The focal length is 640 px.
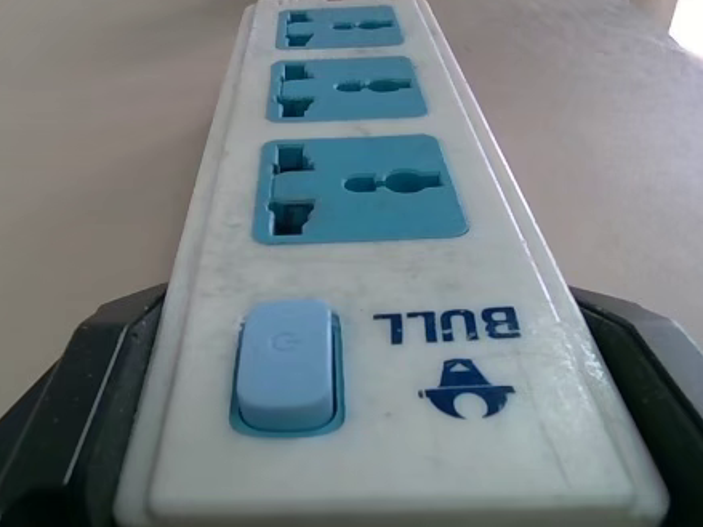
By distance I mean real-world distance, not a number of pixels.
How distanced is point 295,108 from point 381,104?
0.062ft

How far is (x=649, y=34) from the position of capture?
0.251 meters

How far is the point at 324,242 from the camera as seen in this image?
0.092 m

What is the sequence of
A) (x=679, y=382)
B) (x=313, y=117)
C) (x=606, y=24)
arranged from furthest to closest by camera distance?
(x=606, y=24) > (x=313, y=117) > (x=679, y=382)

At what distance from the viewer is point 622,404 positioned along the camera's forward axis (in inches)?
2.78

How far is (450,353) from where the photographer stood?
7.5 centimetres

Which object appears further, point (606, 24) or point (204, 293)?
point (606, 24)

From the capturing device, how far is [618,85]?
0.717 ft

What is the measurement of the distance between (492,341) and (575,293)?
2.1cm

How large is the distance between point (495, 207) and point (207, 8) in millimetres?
225

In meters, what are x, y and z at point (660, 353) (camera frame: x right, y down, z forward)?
(0.034, 0.010, 0.073)

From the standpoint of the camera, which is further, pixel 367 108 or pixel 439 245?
pixel 367 108

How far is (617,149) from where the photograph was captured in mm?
186

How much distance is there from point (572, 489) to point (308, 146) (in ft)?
0.246

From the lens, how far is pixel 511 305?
0.081 m

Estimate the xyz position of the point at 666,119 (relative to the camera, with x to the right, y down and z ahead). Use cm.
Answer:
(9.6, -4.4, 20.0)

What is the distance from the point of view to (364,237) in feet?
0.308

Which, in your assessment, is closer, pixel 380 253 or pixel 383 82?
pixel 380 253

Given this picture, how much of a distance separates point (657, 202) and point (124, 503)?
0.490 feet

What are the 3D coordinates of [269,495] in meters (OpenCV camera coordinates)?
(-0.008, 0.022, 0.061)

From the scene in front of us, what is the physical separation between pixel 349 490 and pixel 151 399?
0.025m

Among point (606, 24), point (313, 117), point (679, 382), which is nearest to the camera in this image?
point (679, 382)

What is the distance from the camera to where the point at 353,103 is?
0.427 ft
